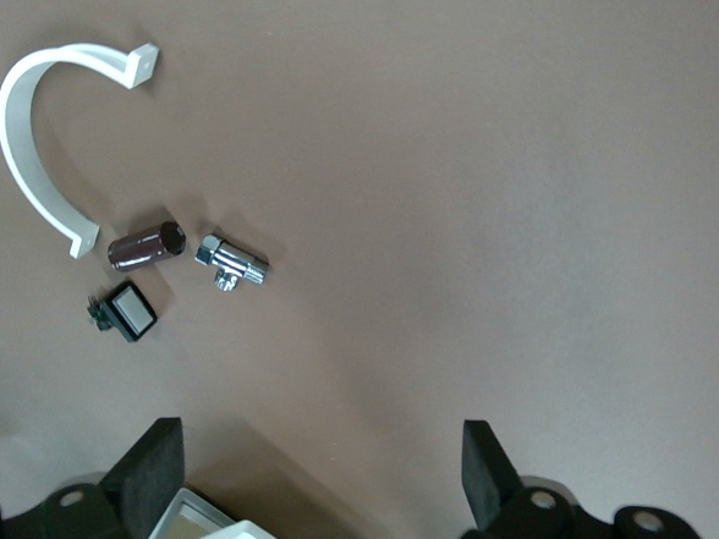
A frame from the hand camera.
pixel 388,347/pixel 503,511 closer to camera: pixel 503,511
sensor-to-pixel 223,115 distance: 34.5 centimeters
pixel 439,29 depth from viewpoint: 29.1 centimeters
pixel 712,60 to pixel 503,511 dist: 29.7 centimeters
